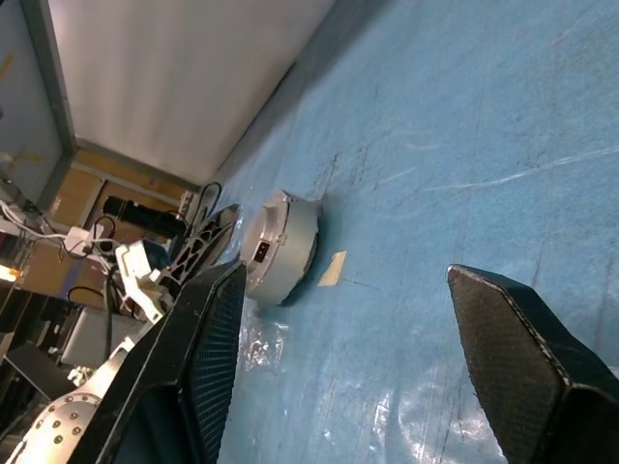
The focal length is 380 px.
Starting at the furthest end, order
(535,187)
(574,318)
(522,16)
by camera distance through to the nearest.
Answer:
(522,16), (535,187), (574,318)

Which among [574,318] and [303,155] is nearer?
[574,318]

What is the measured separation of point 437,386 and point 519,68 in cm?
14.9

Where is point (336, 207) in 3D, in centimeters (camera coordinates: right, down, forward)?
(2.4, -2.1, 30.1)

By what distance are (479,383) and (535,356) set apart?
0.025 metres

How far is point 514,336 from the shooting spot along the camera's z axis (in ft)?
0.240

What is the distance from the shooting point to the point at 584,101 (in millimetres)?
140

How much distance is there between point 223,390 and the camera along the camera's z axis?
8.1 centimetres

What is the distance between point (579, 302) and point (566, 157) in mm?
55

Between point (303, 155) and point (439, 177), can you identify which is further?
point (303, 155)

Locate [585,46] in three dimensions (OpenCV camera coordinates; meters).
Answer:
(0.110, -0.074, 0.149)

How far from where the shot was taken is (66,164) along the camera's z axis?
121.5cm

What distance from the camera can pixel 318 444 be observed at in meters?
0.206

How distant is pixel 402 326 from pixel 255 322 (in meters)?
0.195

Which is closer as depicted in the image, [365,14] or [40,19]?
[365,14]

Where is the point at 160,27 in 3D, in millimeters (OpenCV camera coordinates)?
(-282, -403, 731)

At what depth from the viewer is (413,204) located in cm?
21.1

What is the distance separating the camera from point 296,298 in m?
0.299

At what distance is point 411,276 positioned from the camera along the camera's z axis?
0.190 meters

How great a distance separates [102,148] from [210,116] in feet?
1.566

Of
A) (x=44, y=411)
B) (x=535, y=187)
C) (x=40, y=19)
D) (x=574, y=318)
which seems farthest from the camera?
(x=40, y=19)

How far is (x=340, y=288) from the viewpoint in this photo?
0.246m

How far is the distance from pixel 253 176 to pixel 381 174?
16.16 inches
